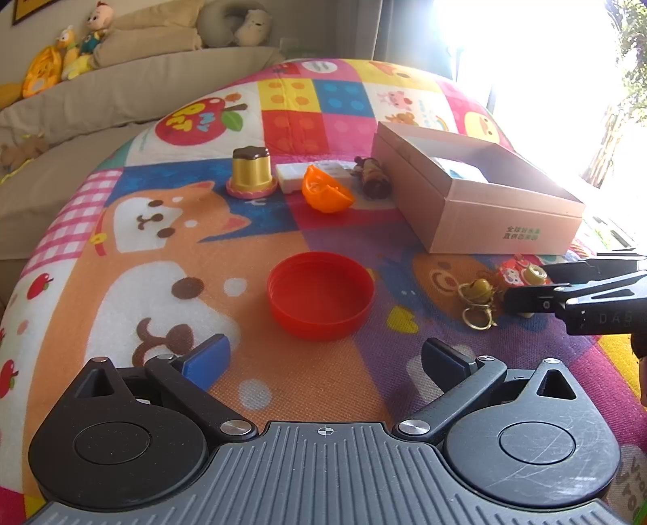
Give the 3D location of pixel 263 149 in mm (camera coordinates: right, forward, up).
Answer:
(-62, 290, 120)

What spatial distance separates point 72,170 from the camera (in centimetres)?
57.0

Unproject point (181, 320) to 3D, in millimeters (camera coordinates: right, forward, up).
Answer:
(-84, 163, -32)

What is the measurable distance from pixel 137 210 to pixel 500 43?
10.072ft

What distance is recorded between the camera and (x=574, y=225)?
24.1cm

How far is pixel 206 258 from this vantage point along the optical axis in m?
0.211

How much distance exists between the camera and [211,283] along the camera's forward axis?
0.625 feet

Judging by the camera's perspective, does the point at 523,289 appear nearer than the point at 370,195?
Yes

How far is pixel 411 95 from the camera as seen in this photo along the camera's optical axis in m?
0.517

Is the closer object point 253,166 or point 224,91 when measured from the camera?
point 253,166

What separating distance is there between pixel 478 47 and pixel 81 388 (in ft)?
11.130

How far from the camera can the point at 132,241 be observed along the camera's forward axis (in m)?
0.218

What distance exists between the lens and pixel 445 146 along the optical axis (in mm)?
371

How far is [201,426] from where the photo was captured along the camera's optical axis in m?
0.063

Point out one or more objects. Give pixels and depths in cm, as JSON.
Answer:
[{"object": "red plastic lid", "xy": [321, 301], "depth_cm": 18.2}, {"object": "white flat box", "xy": [291, 177], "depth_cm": 29.6}, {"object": "gold cup-shaped toy", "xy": [250, 171], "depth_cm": 27.8}, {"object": "brown toy", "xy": [374, 179], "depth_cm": 29.9}, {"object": "orange half shell", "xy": [325, 194], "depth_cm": 25.2}]

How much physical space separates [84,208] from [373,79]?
53.9cm

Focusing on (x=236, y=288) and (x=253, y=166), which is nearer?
(x=236, y=288)

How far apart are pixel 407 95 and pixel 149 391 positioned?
619 millimetres
